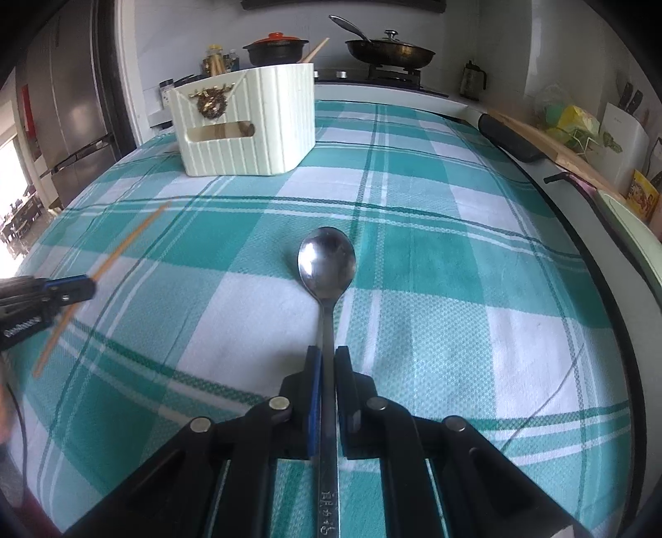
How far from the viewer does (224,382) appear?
0.12 meters

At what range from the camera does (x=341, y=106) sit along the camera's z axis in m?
0.52

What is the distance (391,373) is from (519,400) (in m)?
0.08

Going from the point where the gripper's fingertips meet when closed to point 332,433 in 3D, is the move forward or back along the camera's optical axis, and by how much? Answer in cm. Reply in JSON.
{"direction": "back", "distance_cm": 3.9}

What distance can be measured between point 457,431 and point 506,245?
0.19m

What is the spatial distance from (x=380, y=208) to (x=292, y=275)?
4.11 inches

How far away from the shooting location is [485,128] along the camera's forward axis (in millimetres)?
395

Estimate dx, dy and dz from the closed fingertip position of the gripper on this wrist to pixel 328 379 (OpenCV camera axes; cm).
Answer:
(0.0, 0.7, -1.7)

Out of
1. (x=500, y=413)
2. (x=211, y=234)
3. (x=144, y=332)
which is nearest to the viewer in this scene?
(x=500, y=413)

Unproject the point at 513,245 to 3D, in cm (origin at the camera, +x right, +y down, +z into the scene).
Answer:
(17.3, -3.8, 18.6)

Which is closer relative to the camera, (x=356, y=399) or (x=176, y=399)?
(x=356, y=399)

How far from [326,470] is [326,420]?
22 mm

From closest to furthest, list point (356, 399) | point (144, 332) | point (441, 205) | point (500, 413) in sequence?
point (356, 399)
point (500, 413)
point (144, 332)
point (441, 205)

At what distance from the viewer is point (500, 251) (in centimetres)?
17.9

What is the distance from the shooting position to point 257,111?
0.653 ft

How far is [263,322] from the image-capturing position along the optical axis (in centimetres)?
14.1

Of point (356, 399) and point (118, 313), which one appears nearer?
point (356, 399)

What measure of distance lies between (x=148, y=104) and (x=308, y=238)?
37.72 inches

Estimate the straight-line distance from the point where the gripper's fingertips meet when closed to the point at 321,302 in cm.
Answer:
3.3

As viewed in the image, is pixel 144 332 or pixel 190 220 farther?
pixel 190 220

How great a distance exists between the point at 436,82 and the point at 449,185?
1.07 metres

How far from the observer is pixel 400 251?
17.8 centimetres

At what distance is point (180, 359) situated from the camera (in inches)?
4.88

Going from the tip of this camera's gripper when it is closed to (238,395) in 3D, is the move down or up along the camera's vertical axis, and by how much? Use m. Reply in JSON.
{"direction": "down", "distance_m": 0.018}

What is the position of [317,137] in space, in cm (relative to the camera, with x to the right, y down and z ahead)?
(-1.3, -23.2, 34.9)

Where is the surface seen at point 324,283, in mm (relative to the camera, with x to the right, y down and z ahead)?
(-1, -2, 152)

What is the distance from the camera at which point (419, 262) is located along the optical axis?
170 millimetres
